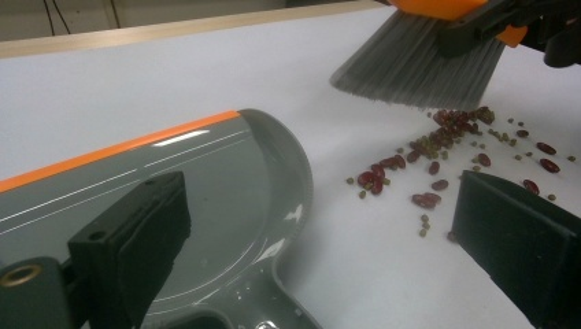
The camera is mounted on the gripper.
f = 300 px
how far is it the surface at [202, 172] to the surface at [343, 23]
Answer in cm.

37.8

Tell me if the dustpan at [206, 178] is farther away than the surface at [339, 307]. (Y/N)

Y

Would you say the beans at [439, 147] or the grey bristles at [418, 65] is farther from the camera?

beans

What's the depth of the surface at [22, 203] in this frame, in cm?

16.5

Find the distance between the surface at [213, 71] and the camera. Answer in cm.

30.7

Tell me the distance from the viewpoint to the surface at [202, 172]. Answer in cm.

20.3

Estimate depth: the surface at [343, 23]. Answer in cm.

46.8

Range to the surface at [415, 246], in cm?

18.4

